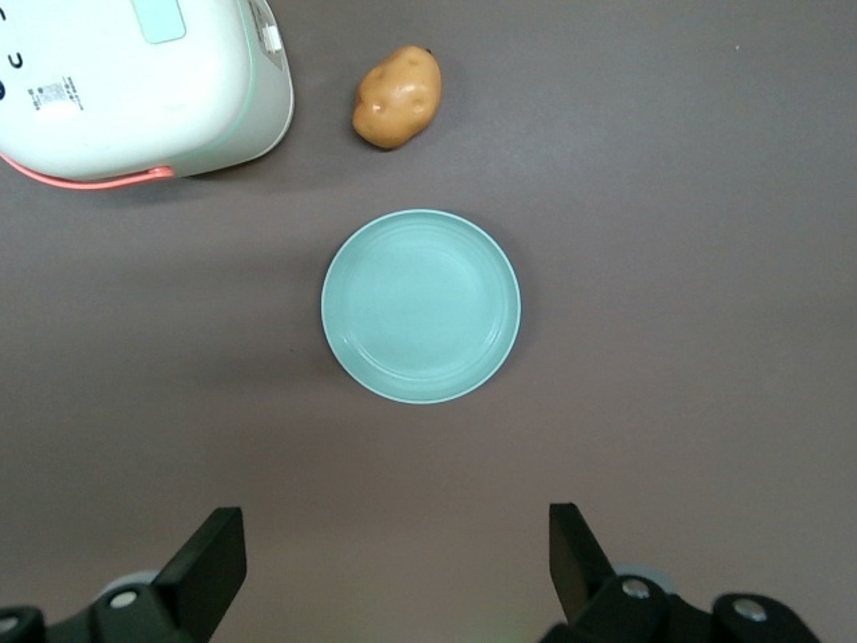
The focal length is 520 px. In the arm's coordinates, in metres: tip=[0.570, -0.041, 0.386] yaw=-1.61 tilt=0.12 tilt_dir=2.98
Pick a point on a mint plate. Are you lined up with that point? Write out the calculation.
Mint plate: pixel (422, 304)
Going straight down, the gripper lands at: (432, 282)
Error right in the image ≈ -0.010 m
Error up in the image ≈ -0.022 m
Image right, in the arm's axes = (cos(yaw), sin(yaw)) = (cos(-1.61), sin(-1.61)) = (-0.039, -0.999)
Image up, in the arm's axes = (-sin(yaw), cos(yaw)) = (0.999, -0.039)
Move = error right · image right + error up · image up = -0.010 · (-0.039, -0.999) + (-0.022) · (0.999, -0.039) = (-0.022, 0.011) m
Goal = tip + move = (0.570, -0.041) + (-0.022, 0.011) = (0.548, -0.030) m
Distance to move = √((-0.022)² + 0.011²) = 0.025 m
Lined up (within 0.02 m)? 0.025 ≥ 0.02, so no
